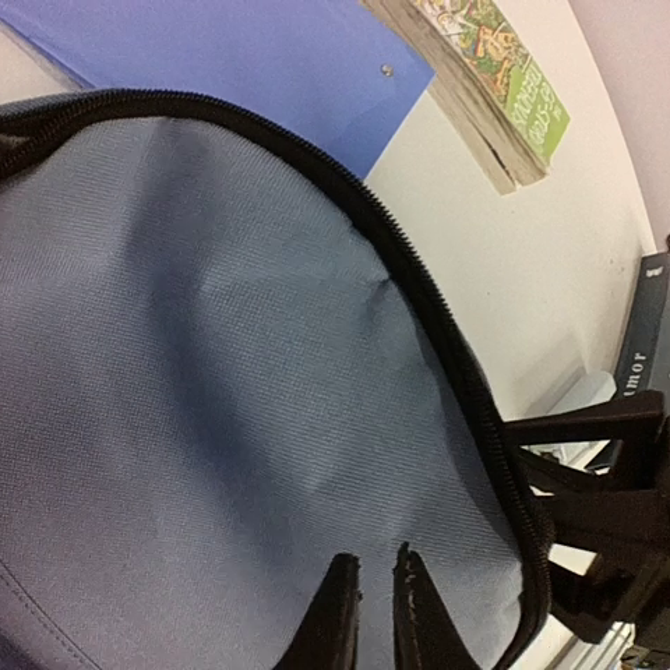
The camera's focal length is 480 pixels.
- In the gripper's frame, what is the left/right and up/down move toward the black zip at 56,122 (cm)? Format: JSON Count right and up as positive.
- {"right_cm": -9.5, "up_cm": 9.5}
- Up or down in the image to point at the blue folder at 314,66? Format: JSON
- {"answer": "up"}
- Estimate the camera's range to the black zip at 56,122. Answer in cm. Format: JSON
- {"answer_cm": 10.7}
- How far left/right must the TCP travel to sit in line with the blue folder at 314,66 (cm)? Format: JSON Positive means right.
- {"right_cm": -3.6}
- Approach-axis distance from fingertips to the blue folder at 314,66, please. Answer in cm. Format: JSON
- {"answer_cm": 19.5}
